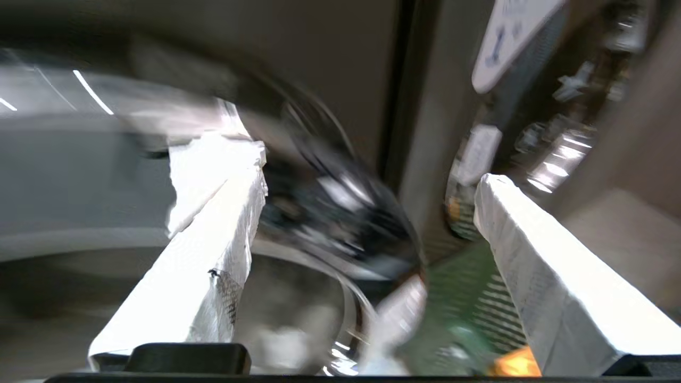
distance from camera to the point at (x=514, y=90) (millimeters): 452
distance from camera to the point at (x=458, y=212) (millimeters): 586
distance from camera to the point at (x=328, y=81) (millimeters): 278
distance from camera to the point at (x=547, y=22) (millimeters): 402
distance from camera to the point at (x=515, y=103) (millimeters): 474
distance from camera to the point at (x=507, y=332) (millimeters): 768
